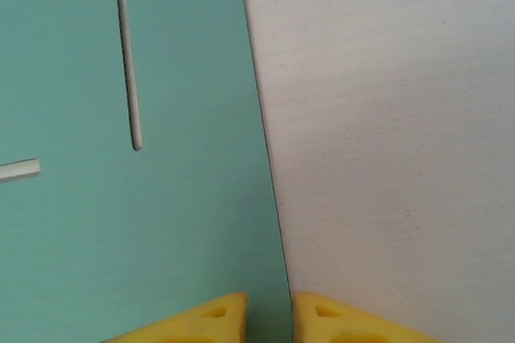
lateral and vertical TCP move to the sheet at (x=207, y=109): 1 in to the left; 2 in up
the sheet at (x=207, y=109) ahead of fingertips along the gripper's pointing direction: 1 in
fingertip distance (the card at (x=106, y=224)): 2 in
